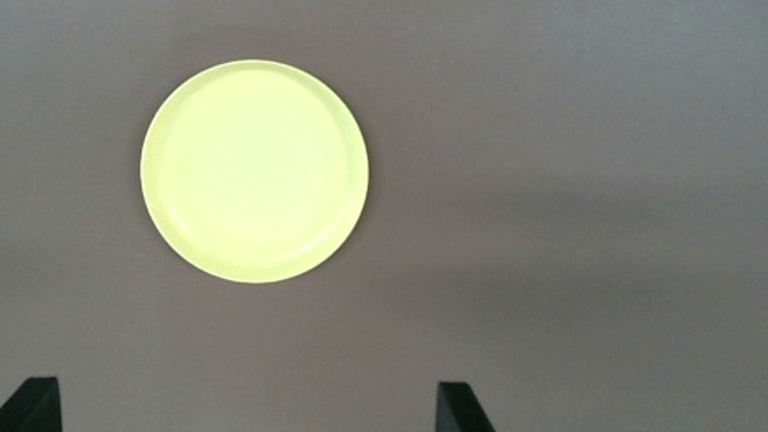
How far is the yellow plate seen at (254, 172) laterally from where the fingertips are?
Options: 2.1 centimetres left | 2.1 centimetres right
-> 2.1 centimetres left
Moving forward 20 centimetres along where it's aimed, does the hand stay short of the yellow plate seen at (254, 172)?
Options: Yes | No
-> Yes
